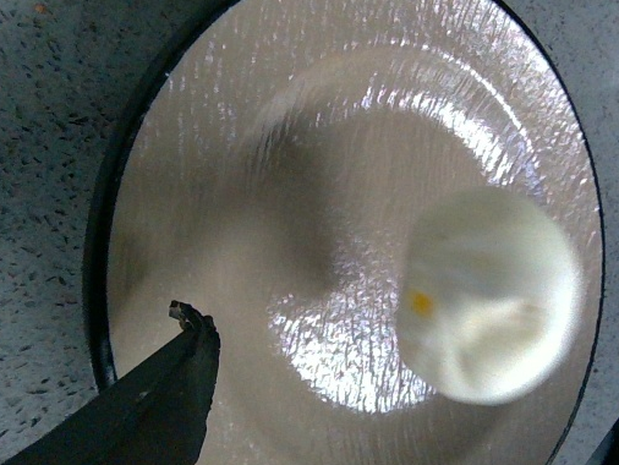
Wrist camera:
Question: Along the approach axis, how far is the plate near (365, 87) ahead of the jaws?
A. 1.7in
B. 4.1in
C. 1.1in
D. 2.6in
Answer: B

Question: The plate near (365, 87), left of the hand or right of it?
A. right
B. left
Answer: B

